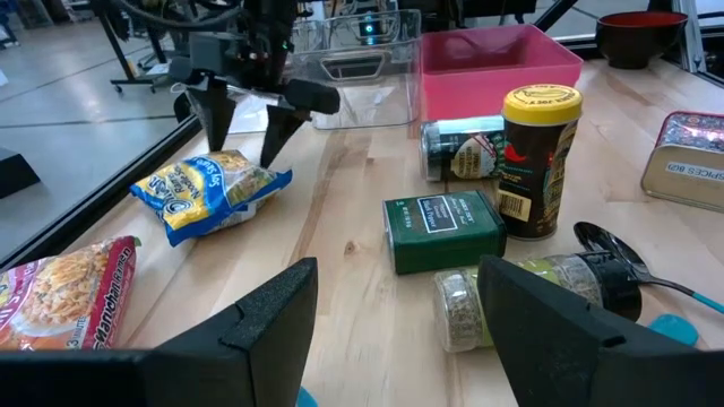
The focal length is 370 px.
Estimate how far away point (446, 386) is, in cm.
20.0
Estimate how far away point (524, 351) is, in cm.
8.1
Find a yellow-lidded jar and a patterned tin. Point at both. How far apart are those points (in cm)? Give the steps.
Yellow-lidded jar: pixel (539, 158), depth ≈ 24.4 cm
Patterned tin: pixel (687, 153), depth ≈ 27.9 cm
Gap across the image ≈ 13.2 cm
Depth gap = 27.9 - 24.4 = 3.5 cm
Distance = √(gap across the image² + depth gap²) = √(13.2² + 3.5²) = 13.7 cm
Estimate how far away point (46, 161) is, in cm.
275.5
